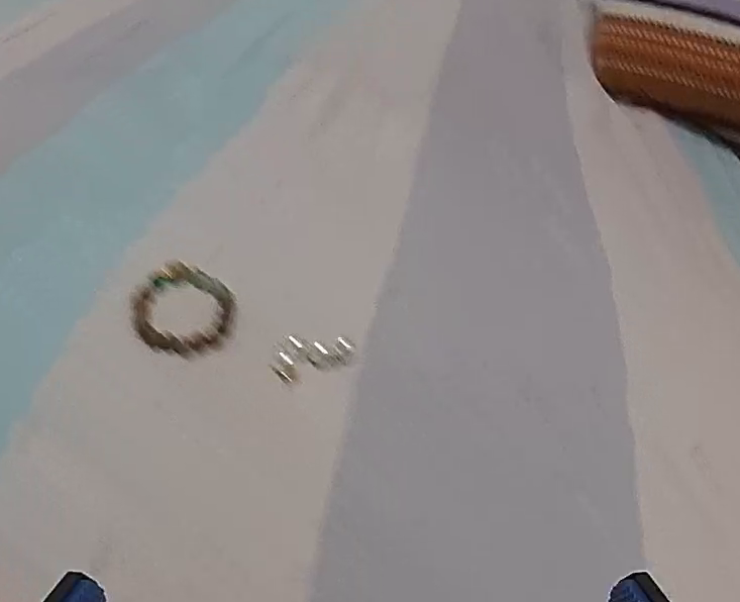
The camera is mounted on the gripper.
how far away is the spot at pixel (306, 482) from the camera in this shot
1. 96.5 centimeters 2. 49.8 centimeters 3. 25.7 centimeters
3
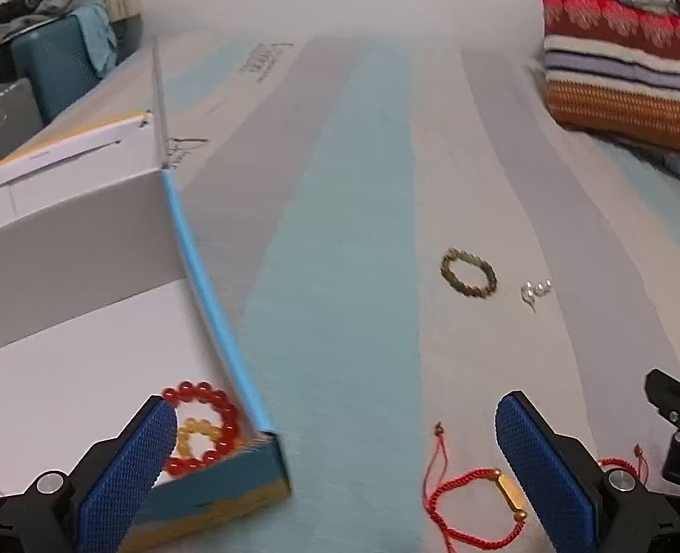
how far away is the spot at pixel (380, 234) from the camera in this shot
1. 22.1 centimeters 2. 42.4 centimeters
2
